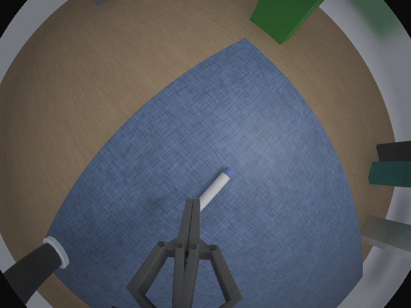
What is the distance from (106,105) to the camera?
2.843 ft

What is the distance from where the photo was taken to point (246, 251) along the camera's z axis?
8.94 inches

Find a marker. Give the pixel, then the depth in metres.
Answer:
(215, 187), 0.210 metres

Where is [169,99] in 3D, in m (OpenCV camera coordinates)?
(-0.058, -0.090, 0.224)

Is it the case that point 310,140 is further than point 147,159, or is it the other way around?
point 310,140

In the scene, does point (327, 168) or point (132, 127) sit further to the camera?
point (327, 168)

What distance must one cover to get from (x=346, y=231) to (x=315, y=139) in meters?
0.351

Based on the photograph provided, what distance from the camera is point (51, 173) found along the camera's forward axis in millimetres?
772

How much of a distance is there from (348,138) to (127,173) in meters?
2.024

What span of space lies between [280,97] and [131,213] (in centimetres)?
34.6

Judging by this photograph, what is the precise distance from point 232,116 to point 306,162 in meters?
0.179

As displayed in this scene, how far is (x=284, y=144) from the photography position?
243mm

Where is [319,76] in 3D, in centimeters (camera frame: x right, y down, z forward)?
(125.7, -86.0, 110.7)

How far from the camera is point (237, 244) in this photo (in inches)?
8.89

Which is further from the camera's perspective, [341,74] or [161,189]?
[341,74]

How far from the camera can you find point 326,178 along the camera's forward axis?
0.255 m

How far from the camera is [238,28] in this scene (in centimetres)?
101.7

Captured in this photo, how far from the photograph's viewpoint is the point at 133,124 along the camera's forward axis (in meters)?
0.215
